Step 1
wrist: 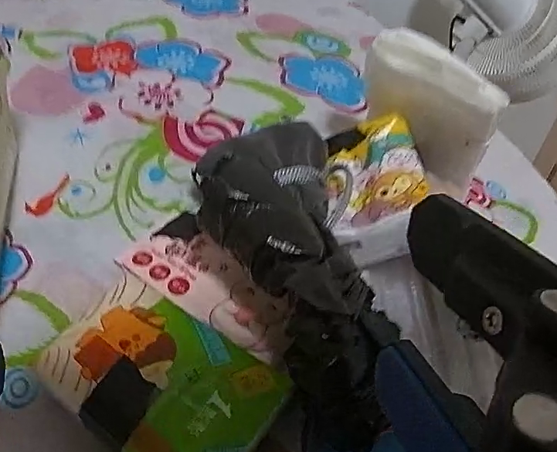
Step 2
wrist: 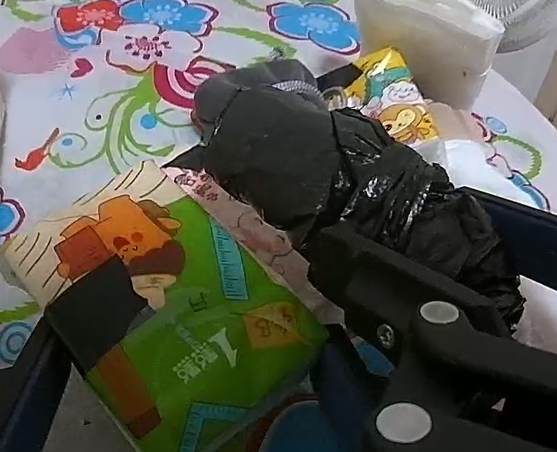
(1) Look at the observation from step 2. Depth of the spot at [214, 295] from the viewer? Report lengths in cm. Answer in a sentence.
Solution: Its depth is about 11.2 cm.
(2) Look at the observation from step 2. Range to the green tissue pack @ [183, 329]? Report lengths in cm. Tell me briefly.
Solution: Depth: 10.4 cm.
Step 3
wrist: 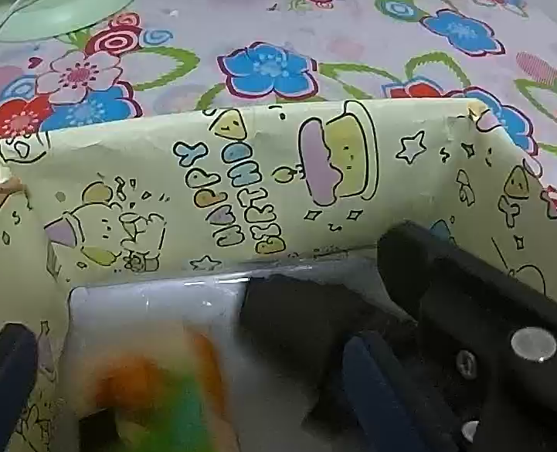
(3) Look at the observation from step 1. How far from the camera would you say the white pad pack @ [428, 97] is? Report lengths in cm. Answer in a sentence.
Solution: It's roughly 21.4 cm from the lens.
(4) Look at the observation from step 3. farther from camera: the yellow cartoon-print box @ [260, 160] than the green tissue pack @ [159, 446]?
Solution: Yep.
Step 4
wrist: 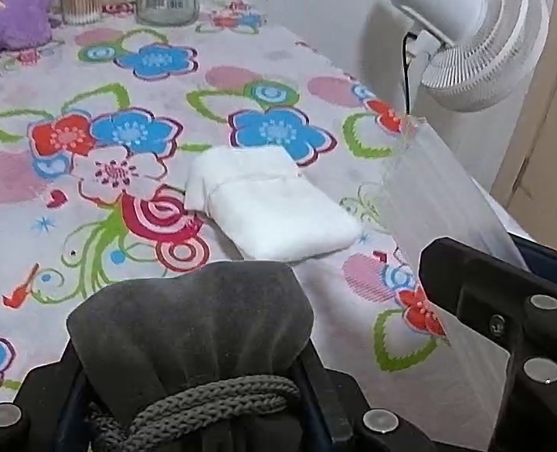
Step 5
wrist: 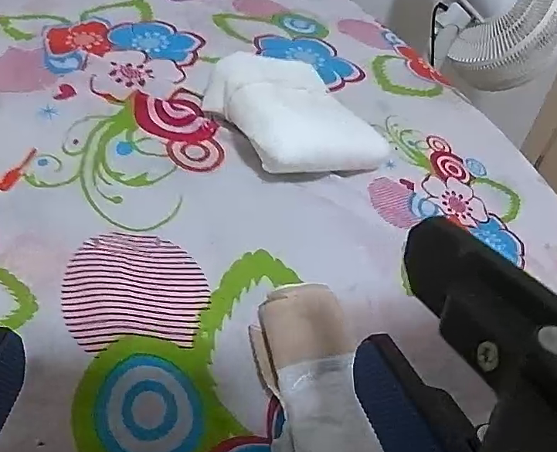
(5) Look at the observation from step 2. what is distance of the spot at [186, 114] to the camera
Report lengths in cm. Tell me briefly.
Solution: Somewhere near 23.5 cm.
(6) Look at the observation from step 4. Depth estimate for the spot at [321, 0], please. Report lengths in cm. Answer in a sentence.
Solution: The depth is 76.5 cm.
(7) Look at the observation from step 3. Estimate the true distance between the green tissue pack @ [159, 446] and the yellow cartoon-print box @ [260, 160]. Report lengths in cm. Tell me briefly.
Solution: Roughly 10.8 cm.
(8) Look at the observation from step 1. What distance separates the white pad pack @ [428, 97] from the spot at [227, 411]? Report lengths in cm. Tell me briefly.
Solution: Just about 16.4 cm.
